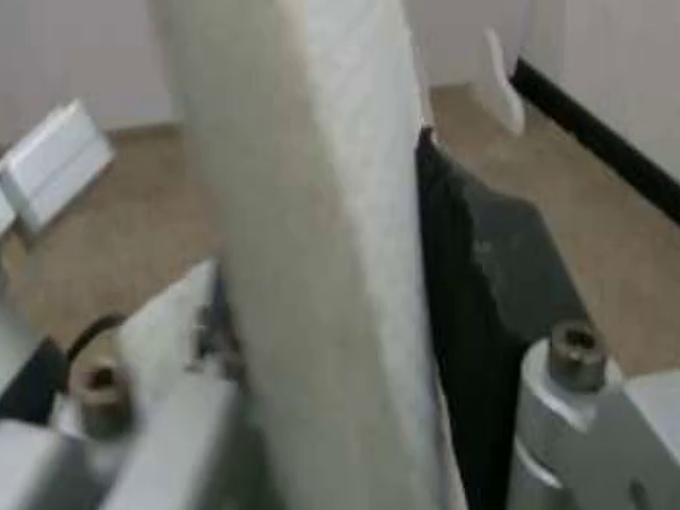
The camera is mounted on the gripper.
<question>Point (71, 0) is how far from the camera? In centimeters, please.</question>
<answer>The camera is 97.4 cm from point (71, 0).</answer>
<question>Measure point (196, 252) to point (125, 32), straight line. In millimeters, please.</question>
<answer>284 mm</answer>
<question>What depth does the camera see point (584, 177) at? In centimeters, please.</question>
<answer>126.7 cm.</answer>
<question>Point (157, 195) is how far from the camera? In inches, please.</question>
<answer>Approximately 40.8 in.</answer>
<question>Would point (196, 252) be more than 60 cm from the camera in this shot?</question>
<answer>yes</answer>
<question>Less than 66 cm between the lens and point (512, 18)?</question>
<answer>no</answer>
